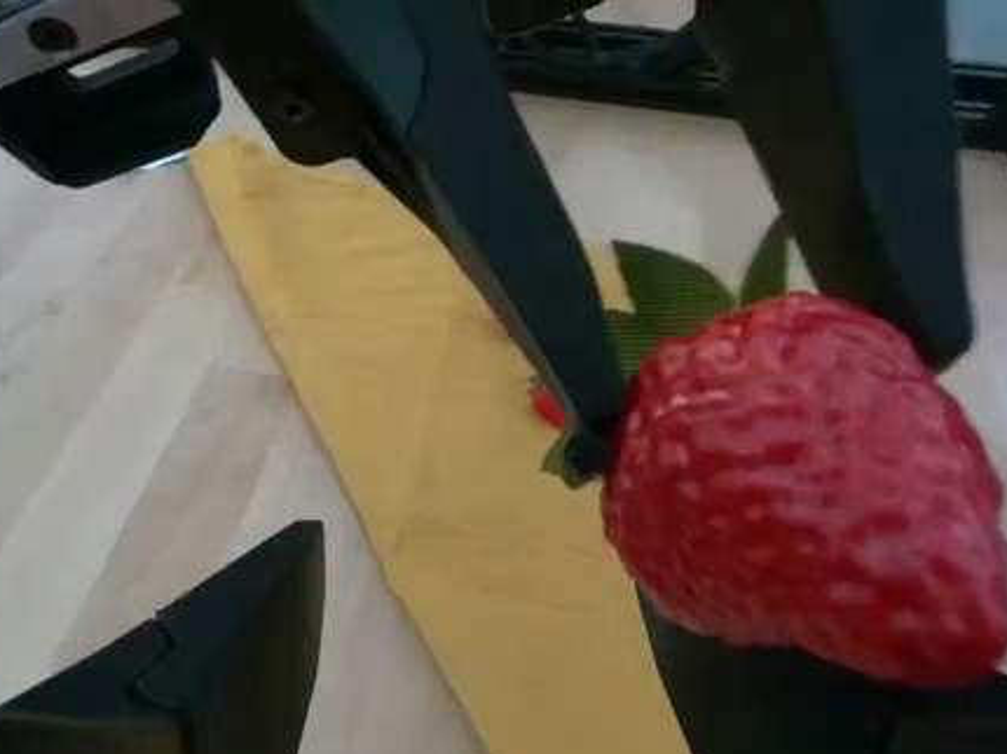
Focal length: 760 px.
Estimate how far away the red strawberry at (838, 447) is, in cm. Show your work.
Real size ≈ 2.7 cm
Endpoints: (791, 642), (871, 317)
Size in pixels = √((871 - 791)² + (642 - 317)²) = 335 px
Depth = focal length × real size / size in pixels = 760 × 2.7 / 335 = 6.1 cm
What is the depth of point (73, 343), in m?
0.390
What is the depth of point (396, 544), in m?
0.308
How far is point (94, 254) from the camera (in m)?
0.434
